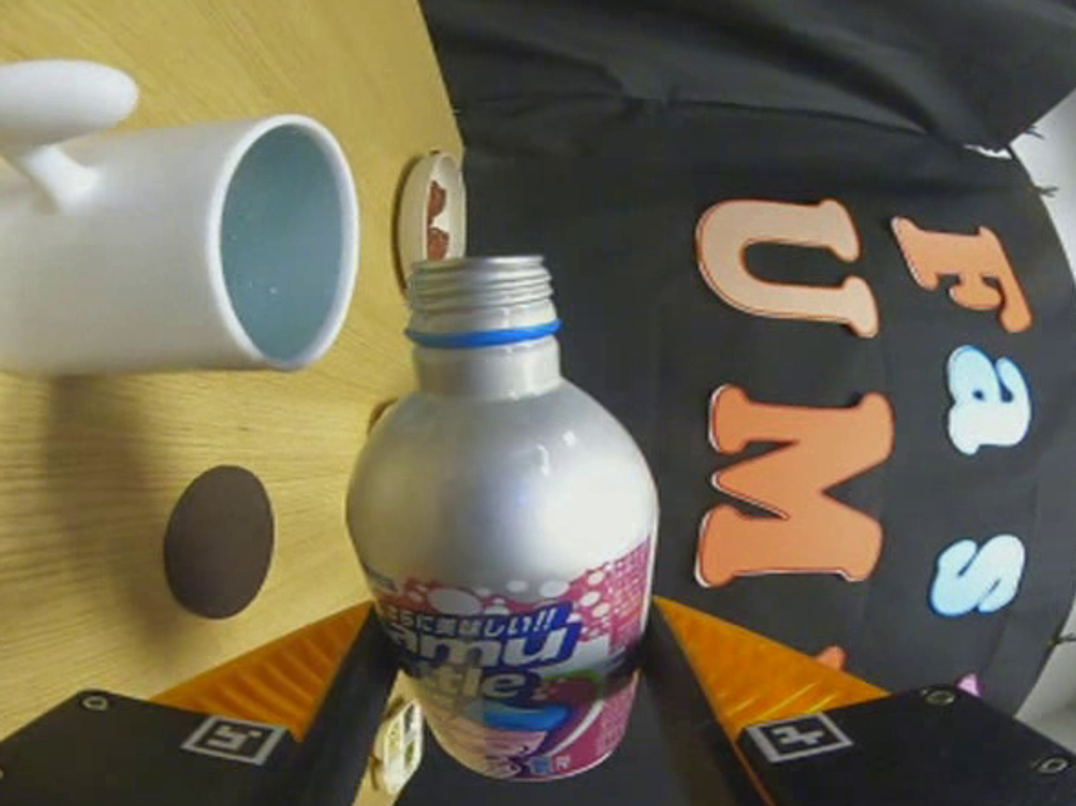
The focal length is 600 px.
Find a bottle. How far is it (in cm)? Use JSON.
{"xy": [501, 523], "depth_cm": 10.1}
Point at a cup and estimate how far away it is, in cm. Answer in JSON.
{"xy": [150, 249], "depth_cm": 10.0}
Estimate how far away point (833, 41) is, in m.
0.64
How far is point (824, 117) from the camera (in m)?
0.79
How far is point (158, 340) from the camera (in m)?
0.12
